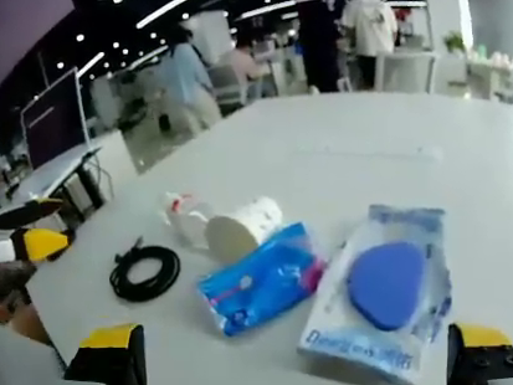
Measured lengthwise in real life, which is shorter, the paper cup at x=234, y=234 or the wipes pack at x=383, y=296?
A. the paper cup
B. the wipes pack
A
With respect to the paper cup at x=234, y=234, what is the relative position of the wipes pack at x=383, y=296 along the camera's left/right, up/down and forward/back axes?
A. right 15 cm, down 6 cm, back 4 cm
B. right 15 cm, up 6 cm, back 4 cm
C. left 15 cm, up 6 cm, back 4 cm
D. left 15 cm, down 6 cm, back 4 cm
A
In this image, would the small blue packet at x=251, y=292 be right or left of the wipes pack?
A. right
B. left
B
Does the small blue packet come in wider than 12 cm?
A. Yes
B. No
B
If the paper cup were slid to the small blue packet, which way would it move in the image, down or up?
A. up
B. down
B
